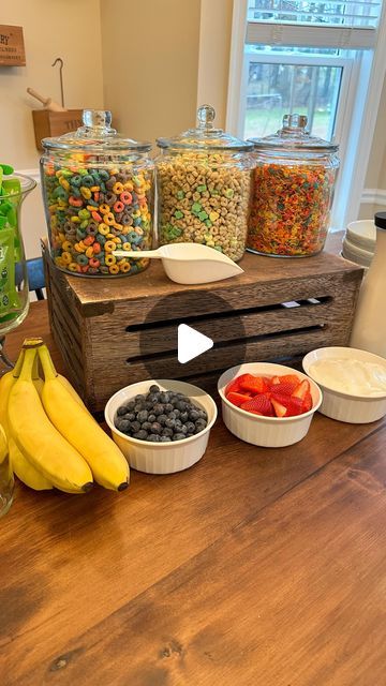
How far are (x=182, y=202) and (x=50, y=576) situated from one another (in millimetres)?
559

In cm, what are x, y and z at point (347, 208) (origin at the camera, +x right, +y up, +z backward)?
(76, 66, -254)

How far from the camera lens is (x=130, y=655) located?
19.4 inches

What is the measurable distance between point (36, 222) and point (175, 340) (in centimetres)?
168

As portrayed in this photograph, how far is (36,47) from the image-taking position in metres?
2.02

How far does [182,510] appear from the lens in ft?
2.15

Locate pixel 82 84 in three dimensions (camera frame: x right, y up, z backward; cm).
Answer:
(-47, 111, -220)

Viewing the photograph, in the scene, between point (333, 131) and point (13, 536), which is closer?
point (13, 536)

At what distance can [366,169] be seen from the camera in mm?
2469

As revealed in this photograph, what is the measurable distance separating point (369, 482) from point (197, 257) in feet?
1.35

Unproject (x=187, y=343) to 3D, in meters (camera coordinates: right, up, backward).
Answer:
(-0.01, 0.00, -0.80)

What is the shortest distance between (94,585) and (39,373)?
34 cm

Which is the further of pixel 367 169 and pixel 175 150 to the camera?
pixel 367 169

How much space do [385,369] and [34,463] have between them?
22.5 inches

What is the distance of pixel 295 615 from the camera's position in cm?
54

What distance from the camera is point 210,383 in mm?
881

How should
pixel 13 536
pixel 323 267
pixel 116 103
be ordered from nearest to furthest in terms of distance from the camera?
pixel 13 536 < pixel 323 267 < pixel 116 103

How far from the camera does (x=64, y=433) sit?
0.67 metres

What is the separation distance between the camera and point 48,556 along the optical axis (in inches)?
23.2

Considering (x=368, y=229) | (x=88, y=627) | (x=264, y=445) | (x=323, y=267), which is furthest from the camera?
(x=368, y=229)

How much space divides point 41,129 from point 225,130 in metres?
0.74

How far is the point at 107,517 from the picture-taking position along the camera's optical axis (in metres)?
0.64

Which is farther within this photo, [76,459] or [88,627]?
[76,459]
